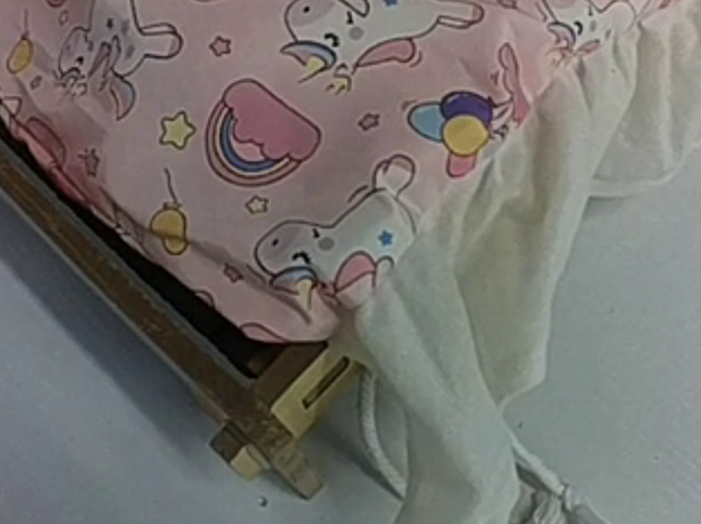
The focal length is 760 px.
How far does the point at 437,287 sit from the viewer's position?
20.9cm

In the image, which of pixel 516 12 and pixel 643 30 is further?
pixel 643 30

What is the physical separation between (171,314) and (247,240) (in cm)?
3.5

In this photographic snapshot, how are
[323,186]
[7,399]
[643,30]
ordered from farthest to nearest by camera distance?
[7,399], [643,30], [323,186]

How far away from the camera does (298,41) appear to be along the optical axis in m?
0.229

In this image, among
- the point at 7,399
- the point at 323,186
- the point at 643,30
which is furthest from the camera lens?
the point at 7,399

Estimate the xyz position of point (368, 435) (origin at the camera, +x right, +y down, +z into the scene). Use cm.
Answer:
(0.7, 7.1, 30.7)

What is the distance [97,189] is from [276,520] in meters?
0.153

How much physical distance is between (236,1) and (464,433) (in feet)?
0.484

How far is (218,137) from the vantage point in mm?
228

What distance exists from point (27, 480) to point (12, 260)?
0.370 feet

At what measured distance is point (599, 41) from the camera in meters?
0.251

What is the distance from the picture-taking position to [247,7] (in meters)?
0.228

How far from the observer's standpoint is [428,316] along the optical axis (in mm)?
206

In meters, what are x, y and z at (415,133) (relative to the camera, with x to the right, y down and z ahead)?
(0.018, -0.037, 0.217)

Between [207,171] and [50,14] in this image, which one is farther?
[50,14]

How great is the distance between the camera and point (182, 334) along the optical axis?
0.219 metres

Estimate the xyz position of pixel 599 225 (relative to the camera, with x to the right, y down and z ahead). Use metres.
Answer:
(0.119, -0.019, 0.352)

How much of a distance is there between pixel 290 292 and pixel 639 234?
0.691ft

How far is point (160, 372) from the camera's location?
332 mm

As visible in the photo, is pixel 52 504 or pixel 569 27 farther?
pixel 52 504

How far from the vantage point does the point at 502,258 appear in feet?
0.754

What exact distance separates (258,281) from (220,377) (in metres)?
0.030
